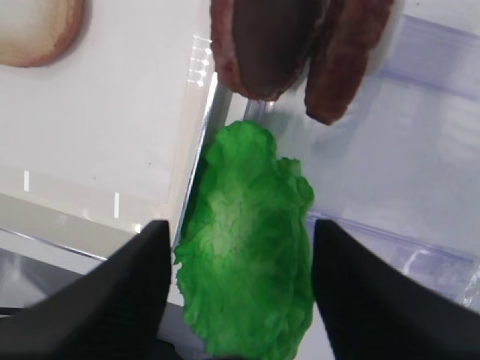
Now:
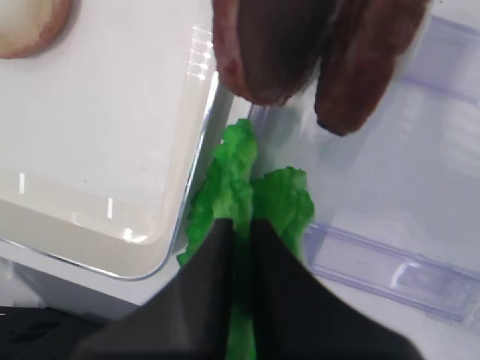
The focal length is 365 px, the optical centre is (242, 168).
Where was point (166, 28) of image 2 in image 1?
[169, 35]
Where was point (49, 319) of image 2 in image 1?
hidden
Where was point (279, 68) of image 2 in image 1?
[271, 67]
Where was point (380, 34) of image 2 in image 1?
[353, 33]
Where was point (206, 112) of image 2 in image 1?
[207, 110]
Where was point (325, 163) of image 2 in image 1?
[318, 154]
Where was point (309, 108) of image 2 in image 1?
[300, 103]
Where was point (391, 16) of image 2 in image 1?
[361, 17]
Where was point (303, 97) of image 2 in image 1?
[295, 94]
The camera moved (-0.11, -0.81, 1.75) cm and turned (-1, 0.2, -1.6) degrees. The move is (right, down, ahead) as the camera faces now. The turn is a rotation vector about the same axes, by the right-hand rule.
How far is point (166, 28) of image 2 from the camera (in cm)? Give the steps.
Match in image 1: (169, 35)
Lens distortion: small
Corrected for the turn = (169, 35) rotated by (1, -0.2, 1.6) degrees = (171, 26)
Disparity in x = 171 - 166 = 5 px, too small to triangulate
Depth: about 19.7 cm
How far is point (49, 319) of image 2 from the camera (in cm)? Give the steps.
Match in image 1: hidden, so can't triangulate
Depth: about 51.6 cm
